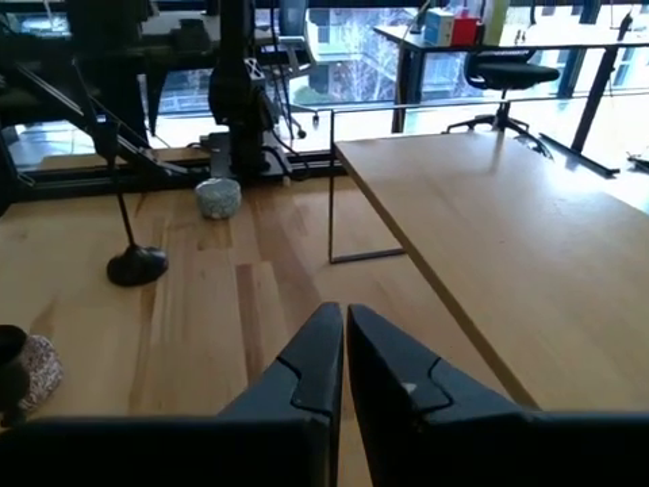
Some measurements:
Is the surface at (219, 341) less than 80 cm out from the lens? Yep
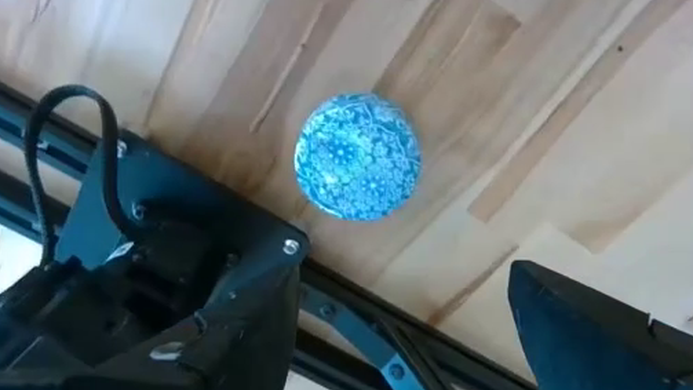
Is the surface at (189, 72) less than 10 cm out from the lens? Nope
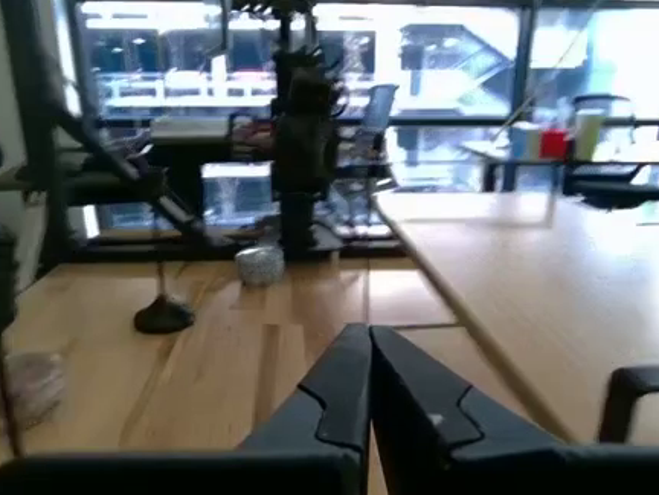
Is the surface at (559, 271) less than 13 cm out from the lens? Nope
